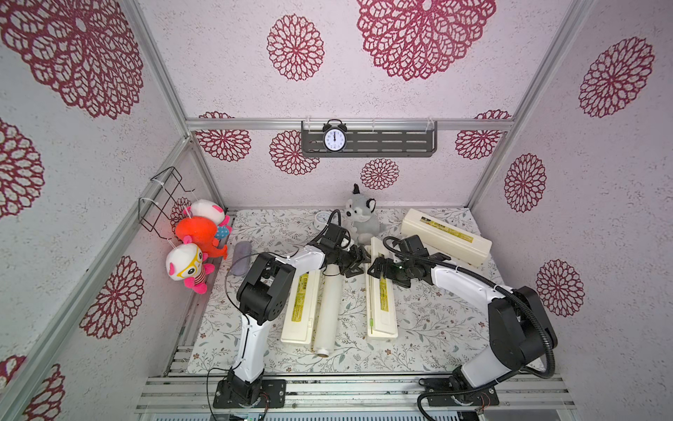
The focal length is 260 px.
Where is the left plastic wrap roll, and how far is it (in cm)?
(328, 314), 87.3 cm
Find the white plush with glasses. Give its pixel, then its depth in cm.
(185, 261), 81.4 cm
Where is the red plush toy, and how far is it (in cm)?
(200, 231), 90.1 cm
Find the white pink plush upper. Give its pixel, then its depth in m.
(209, 209), 0.961 m
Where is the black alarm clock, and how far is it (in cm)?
(334, 138), 91.7 cm
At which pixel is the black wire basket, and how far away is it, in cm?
(157, 211), 77.4 cm
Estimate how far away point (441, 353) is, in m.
0.831
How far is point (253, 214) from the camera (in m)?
1.227
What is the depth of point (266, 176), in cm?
114.3
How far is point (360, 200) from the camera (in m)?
0.973
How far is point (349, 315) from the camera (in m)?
0.913
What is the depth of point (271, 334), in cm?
86.8
